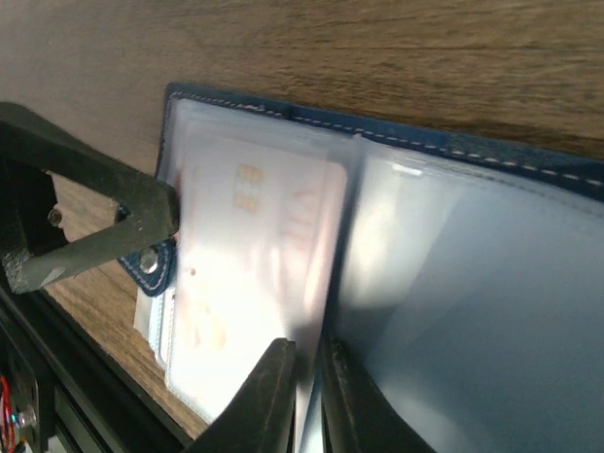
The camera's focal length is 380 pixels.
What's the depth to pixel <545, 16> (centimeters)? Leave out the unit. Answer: 6.4
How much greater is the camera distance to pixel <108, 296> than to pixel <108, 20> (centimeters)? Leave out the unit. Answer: 2.8
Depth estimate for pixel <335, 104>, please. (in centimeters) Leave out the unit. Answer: 9.3
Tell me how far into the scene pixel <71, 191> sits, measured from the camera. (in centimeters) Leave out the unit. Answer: 20.5
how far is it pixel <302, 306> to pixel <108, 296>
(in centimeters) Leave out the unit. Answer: 13.6
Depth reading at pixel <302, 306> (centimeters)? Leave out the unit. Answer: 9.4
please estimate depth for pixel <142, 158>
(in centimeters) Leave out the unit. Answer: 15.4
